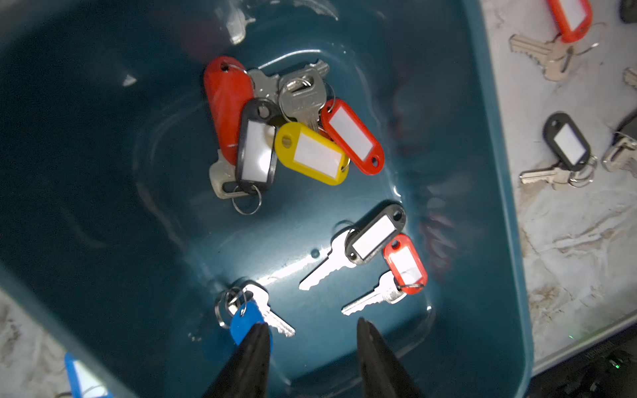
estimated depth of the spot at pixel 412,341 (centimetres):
18
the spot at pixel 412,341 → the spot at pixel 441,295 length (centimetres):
5
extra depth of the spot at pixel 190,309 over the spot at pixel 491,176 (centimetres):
5
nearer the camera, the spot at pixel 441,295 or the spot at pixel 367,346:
spot at pixel 367,346
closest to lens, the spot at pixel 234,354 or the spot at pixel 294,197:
spot at pixel 234,354
